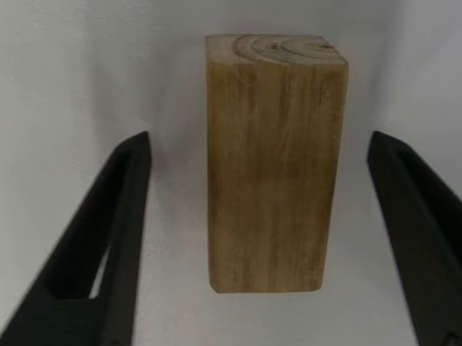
the thick wooden block located at (275, 163) width across = 0.030 m.
depth reading for the thick wooden block located at (275, 163) = 0.109 m.
real length of the thick wooden block located at (275, 163) = 0.065 m.
